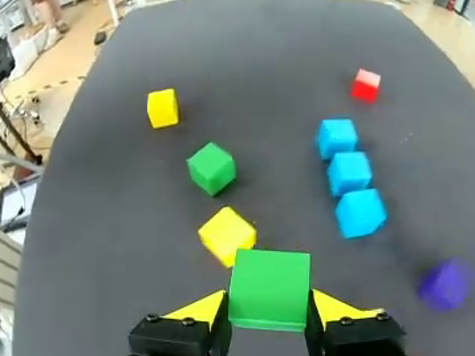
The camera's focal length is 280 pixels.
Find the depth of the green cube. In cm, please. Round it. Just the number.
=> 10
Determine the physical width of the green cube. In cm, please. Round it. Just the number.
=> 3
